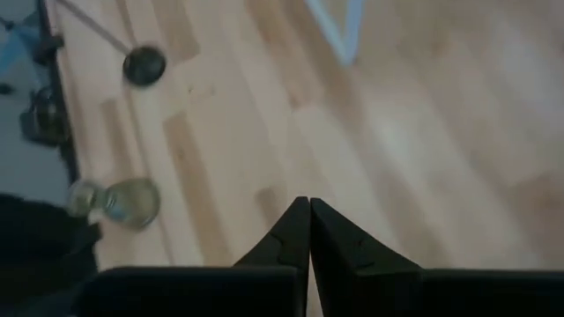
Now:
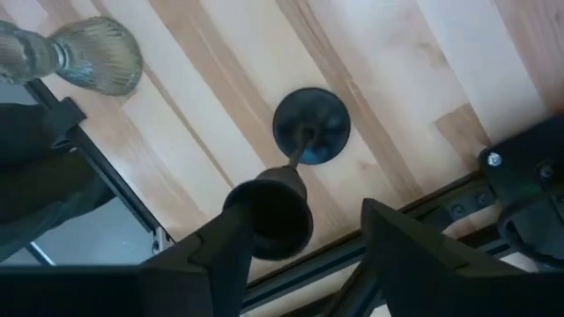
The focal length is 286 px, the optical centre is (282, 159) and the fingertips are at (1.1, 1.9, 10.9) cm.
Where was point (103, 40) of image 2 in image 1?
[139, 192]
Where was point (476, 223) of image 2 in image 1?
out of view
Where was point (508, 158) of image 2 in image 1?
out of view
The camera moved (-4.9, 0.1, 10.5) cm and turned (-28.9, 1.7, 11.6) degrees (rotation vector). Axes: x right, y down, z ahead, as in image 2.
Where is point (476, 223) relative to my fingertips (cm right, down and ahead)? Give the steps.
In image 1: out of view, so can't triangulate
Estimated depth ≈ 23.5 cm
Right of the camera ≈ 16.1 cm
Down from the camera ≈ 5.3 cm
Offset = (right, down, depth) − fingertips = (16.1, 5.3, 23.5) − (1.1, 1.9, 10.9) = (15.0, 3.4, 12.6) cm
Between the fingers? no
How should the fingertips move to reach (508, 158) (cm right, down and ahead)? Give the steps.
In image 1: out of view, so can't triangulate
Estimated depth ≈ 20.5 cm
Right of the camera ≈ 16.4 cm
Down from the camera ≈ -0.1 cm
Offset = (right, down, depth) − fingertips = (16.4, -0.1, 20.5) − (1.1, 1.9, 10.9) = (15.3, -2.0, 9.6) cm
Between the fingers? no
